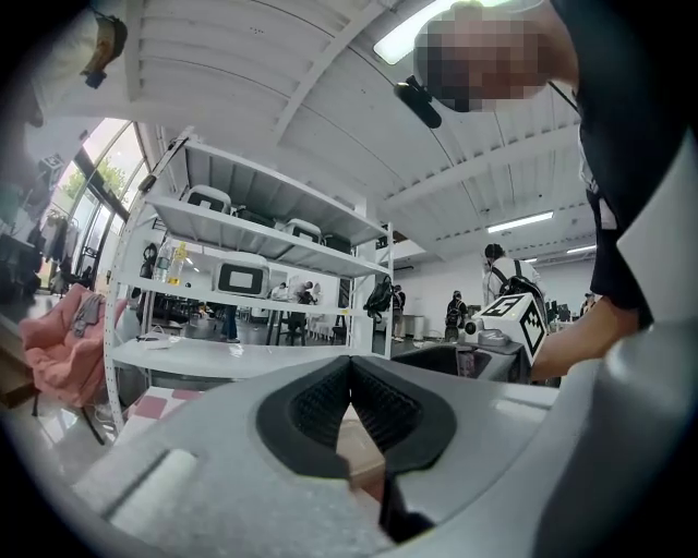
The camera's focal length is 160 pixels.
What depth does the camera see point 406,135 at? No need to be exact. around 1.5 m
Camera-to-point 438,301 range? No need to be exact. around 4.6 m
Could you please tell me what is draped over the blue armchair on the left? The armchair on the left is actually pink, and a grey cloth is draped over it.
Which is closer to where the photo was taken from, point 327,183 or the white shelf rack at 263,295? the white shelf rack at 263,295
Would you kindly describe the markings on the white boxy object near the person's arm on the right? It has black-and-white, blocky square patterns that look like fiducial markers.
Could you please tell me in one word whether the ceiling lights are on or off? On
